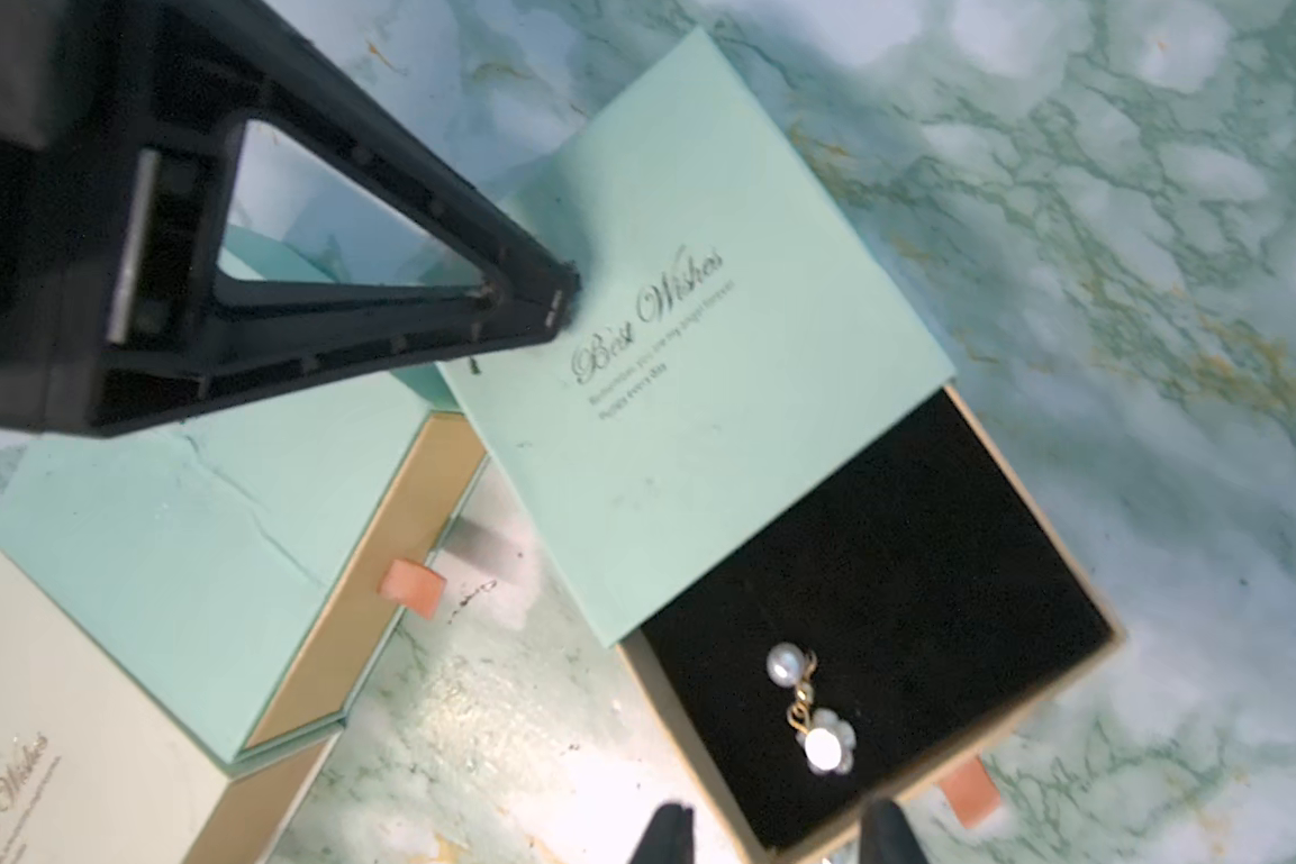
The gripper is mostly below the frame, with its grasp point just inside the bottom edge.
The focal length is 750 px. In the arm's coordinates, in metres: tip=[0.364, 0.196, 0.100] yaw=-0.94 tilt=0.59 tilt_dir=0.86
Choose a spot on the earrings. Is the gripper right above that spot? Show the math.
Earrings: at (813, 714)
Where the gripper would land: (804, 714)
Error right in the picture ≈ 0.001 m
Error up in the picture ≈ 0.000 m
Picture right, in the arm's axes = (cos(yaw), sin(yaw)) = (cos(-0.94), sin(-0.94)) = (0.590, -0.808)
Picture up, in the arm's axes = (-sin(yaw), cos(yaw)) = (0.808, 0.590)
Move = error right × picture right + error up × picture up = 0.001 × (0.590, -0.808) + 0.000 × (0.808, 0.590) = (0.001, -0.001) m
Goal = tip + move = (0.364, 0.196) + (0.001, -0.001) = (0.365, 0.195) m
Distance to move = √(0.001² + (-0.001)²) = 0.001 m
Lined up (within 0.02 m)? 0.001 < 0.02, so yes
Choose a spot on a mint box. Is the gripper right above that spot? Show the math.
Mint box: at (196, 564)
Where the gripper would land: (804, 714)
Error right in the picture ≈ -0.144 m
Error up in the picture ≈ 0.027 m
Picture right, in the arm's axes = (cos(yaw), sin(yaw)) = (cos(-0.94), sin(-0.94)) = (0.590, -0.808)
Picture up, in the arm's axes = (-sin(yaw), cos(yaw)) = (0.808, 0.590)
Move = error right × picture right + error up × picture up = -0.144 × (0.590, -0.808) + 0.027 × (0.808, 0.590) = (-0.063, 0.132) m
Goal = tip + move = (0.364, 0.196) + (-0.063, 0.132) = (0.301, 0.328) m
Distance to move = √((-0.063)² + 0.132²) = 0.146 m
Lined up (within 0.02 m)? 0.146 ≥ 0.02, so no
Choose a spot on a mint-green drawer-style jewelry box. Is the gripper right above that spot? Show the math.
Mint-green drawer-style jewelry box: at (708, 319)
Where the gripper would land: (804, 714)
Error right in the picture ≈ -0.019 m
Error up in the picture ≈ 0.077 m
Picture right, in the arm's axes = (cos(yaw), sin(yaw)) = (cos(-0.94), sin(-0.94)) = (0.590, -0.808)
Picture up, in the arm's axes = (-sin(yaw), cos(yaw)) = (0.808, 0.590)
Move = error right × picture right + error up × picture up = -0.019 × (0.590, -0.808) + 0.077 × (0.808, 0.590) = (0.051, 0.061) m
Goal = tip + move = (0.364, 0.196) + (0.051, 0.061) = (0.415, 0.257) m
Distance to move = √(0.051² + 0.061²) = 0.080 m
Lined up (within 0.02 m)? 0.080 ≥ 0.02, so no
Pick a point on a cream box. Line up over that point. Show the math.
Cream box: at (20, 810)
Where the gripper would land: (804, 714)
Error right in the picture ≈ -0.191 m
Error up in the picture ≈ -0.029 m
Picture right, in the arm's axes = (cos(yaw), sin(yaw)) = (cos(-0.94), sin(-0.94)) = (0.590, -0.808)
Picture up, in the arm's axes = (-sin(yaw), cos(yaw)) = (0.808, 0.590)
Move = error right × picture right + error up × picture up = -0.191 × (0.590, -0.808) + (-0.029) × (0.808, 0.590) = (-0.136, 0.137) m
Goal = tip + move = (0.364, 0.196) + (-0.136, 0.137) = (0.228, 0.333) m
Distance to move = √((-0.136)² + 0.137²) = 0.193 m
Lined up before the move (within 0.02 m)? 0.193 ≥ 0.02, so no
